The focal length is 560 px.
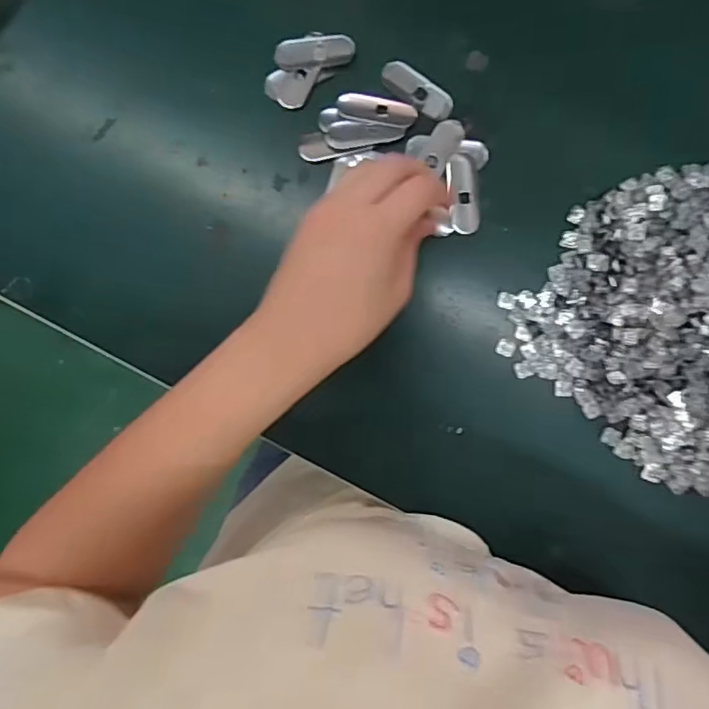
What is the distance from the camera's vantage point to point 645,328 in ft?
1.136

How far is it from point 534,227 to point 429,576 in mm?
220

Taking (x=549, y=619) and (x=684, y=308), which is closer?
(x=549, y=619)

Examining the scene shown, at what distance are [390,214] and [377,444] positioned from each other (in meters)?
0.155

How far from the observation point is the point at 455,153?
35.0cm

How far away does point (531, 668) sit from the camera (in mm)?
227

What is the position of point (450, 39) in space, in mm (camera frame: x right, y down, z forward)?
(62, -203, 349)

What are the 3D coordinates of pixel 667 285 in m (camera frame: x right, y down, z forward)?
(0.195, -0.043, 0.346)

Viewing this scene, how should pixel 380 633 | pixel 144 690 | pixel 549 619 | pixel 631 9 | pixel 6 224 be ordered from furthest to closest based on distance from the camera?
1. pixel 6 224
2. pixel 631 9
3. pixel 549 619
4. pixel 380 633
5. pixel 144 690

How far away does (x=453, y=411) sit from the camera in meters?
0.362

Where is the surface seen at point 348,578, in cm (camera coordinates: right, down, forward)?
(-0.2, 9.1, 23.7)

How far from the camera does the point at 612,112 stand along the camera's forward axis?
13.27 inches

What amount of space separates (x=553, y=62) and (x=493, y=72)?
0.037m

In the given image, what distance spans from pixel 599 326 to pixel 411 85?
0.632 feet

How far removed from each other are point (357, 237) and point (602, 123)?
7.46 inches

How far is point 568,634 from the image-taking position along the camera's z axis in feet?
0.809

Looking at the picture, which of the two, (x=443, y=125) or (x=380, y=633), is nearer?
(x=380, y=633)

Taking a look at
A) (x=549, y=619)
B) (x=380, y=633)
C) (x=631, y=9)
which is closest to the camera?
(x=380, y=633)

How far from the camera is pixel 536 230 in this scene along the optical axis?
0.354m

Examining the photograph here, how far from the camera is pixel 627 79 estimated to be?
0.335 meters

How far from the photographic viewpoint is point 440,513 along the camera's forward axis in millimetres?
361

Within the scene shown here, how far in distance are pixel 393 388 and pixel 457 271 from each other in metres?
0.085
